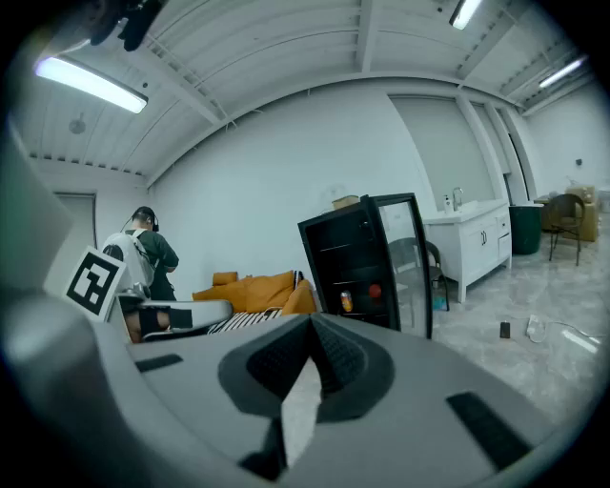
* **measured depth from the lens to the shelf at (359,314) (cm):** 84.5
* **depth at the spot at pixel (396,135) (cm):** 123.6
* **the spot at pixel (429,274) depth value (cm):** 66.0
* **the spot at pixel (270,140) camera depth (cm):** 145.1
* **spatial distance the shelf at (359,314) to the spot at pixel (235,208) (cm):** 162.9
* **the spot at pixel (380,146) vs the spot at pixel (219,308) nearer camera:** spot at pixel (219,308)
